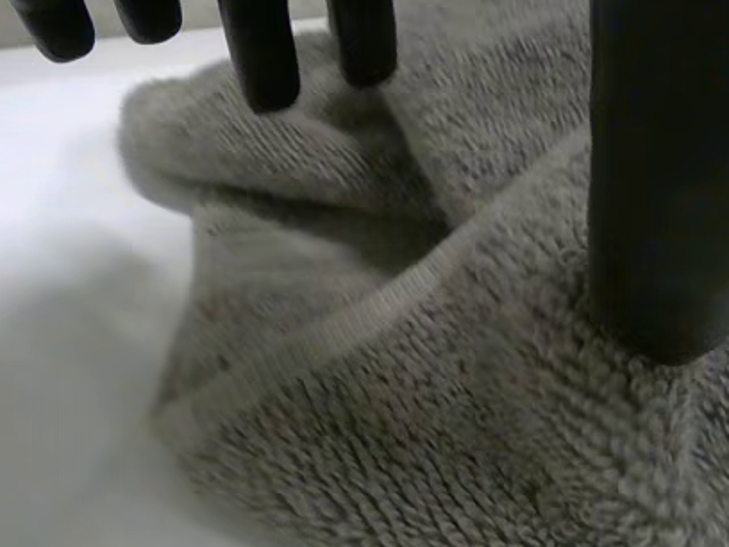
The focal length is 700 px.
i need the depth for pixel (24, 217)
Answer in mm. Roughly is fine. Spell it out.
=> two hundred fifty-nine millimetres
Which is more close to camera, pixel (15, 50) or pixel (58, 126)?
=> pixel (58, 126)
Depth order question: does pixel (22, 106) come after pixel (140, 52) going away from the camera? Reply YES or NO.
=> NO
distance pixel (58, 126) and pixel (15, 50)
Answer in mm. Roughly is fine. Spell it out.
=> two hundred eighty millimetres
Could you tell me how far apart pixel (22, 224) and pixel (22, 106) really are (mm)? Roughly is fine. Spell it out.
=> one hundred forty millimetres
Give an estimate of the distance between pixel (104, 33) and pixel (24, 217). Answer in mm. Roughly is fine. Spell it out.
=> four hundred seventeen millimetres
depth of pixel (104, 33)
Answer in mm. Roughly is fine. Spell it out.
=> six hundred thirteen millimetres
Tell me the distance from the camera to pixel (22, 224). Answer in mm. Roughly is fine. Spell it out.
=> two hundred fifty-four millimetres
